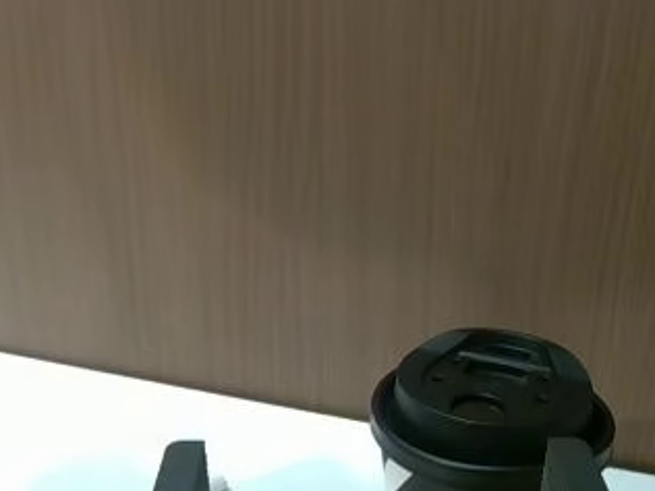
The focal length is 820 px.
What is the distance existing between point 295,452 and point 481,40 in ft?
0.768

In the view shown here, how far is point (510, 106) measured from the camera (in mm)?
392

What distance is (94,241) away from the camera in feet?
1.621

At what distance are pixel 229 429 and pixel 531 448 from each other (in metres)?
0.232

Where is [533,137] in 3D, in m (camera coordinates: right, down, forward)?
(0.099, -0.051, 0.393)

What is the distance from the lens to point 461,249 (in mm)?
423

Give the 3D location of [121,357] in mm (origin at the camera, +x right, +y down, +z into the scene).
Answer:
(-132, 72, 518)

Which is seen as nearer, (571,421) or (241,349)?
(571,421)

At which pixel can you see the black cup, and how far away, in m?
(483,407), 0.285 m

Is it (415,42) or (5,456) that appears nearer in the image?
(415,42)

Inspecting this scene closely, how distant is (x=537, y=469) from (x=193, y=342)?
0.279 m

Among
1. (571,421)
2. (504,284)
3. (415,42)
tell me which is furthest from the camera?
(504,284)

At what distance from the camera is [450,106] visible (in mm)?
401

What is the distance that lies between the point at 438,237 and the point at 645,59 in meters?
0.130

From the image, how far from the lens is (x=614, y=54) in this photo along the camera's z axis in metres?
0.370

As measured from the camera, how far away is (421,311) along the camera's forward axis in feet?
1.450

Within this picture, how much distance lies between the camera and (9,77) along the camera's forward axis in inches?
18.69

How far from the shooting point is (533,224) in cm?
40.7
